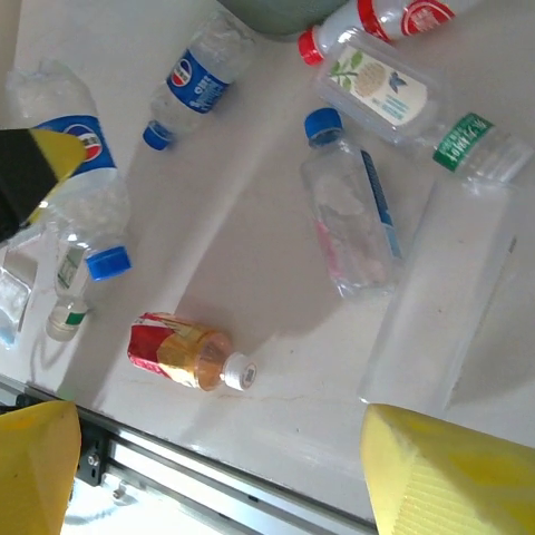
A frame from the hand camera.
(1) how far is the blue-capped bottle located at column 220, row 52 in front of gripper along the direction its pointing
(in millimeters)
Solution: 402 mm
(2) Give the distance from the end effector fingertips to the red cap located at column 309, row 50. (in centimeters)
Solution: 38.7 cm
